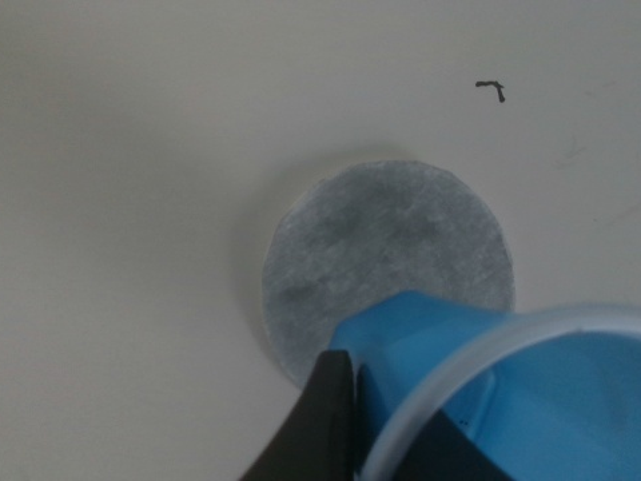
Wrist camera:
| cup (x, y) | (560, 400) |
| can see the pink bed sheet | False |
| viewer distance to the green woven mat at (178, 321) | No green woven mat in view |
